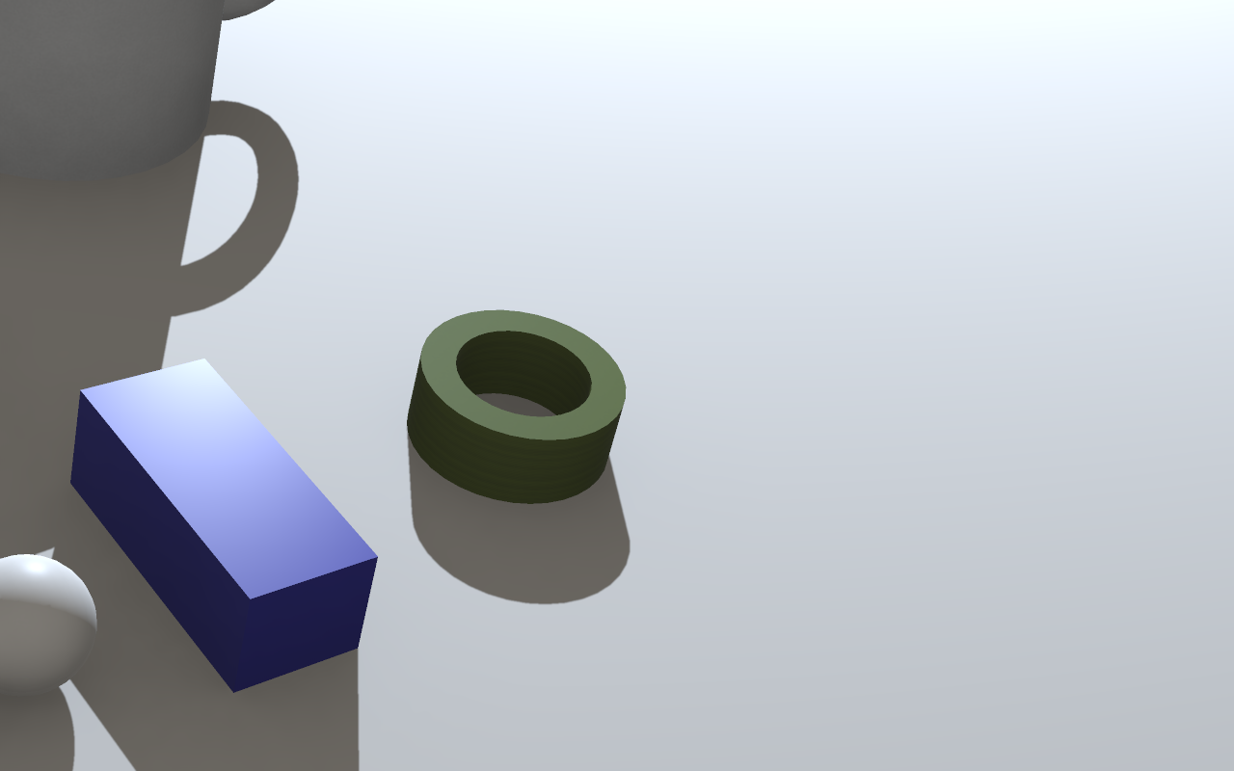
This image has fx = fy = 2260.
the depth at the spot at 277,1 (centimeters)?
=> 67.3
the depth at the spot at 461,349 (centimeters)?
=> 52.5
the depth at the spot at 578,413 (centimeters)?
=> 51.5
